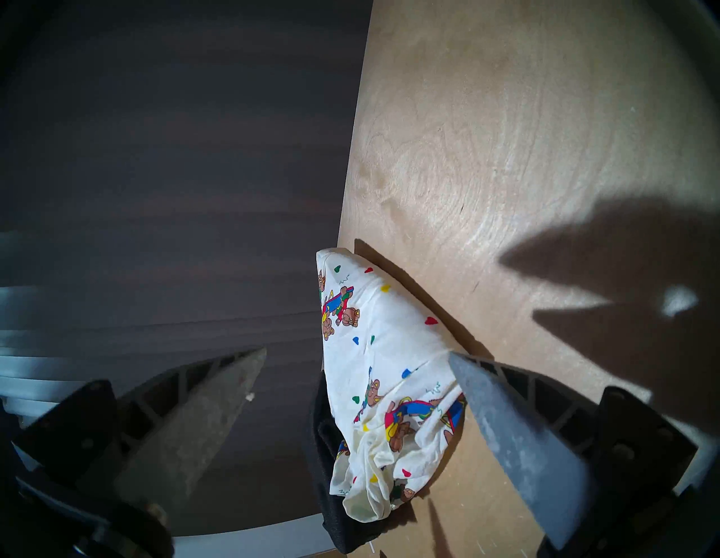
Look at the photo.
* **nearest to cam (the cream pants at (374, 350)|the point at (117, 168)):** cream pants at (374, 350)
* **nearest to cam (the point at (284, 364)|the point at (458, 165)):** point at (458, 165)
* **nearest to cam (the point at (275, 79)|the point at (268, 236)):** point at (275, 79)
* **nearest to cam (the point at (473, 440)|the point at (91, 355)):** point at (473, 440)
* **estimated 3D distance, the cream pants at (374, 350) to the point at (473, 440) (millimetres):** 96
